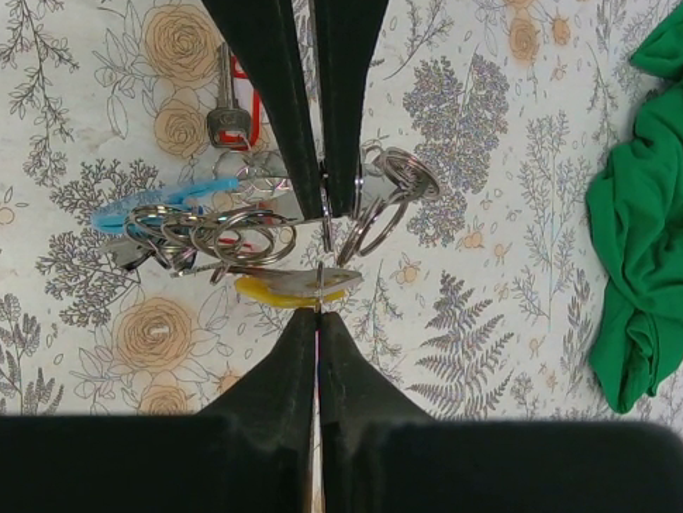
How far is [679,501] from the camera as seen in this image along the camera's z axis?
32mm

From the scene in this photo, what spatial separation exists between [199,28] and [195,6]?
0.011 meters

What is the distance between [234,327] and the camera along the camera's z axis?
301 mm

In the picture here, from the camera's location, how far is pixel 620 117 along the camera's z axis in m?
0.444

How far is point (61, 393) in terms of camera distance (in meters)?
0.260

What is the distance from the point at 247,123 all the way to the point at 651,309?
0.363 m

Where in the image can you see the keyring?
[220, 236]

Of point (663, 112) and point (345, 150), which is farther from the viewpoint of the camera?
point (663, 112)

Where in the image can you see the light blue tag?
(118, 214)

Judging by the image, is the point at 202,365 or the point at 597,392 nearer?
the point at 202,365

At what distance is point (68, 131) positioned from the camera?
0.245 m

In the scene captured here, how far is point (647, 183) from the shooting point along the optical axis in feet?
1.366

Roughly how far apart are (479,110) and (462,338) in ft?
0.512

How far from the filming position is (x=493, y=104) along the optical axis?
37.4cm

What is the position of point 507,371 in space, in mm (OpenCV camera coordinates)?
(125, 86, 419)

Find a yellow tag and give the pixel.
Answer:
[287,283]

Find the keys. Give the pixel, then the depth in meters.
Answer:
(234, 106), 0.281 meters

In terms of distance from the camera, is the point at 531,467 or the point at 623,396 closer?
the point at 531,467

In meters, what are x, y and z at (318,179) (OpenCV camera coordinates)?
(-0.005, -0.018, 0.129)

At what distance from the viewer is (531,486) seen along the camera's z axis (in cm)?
3.2

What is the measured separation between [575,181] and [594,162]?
0.085 feet
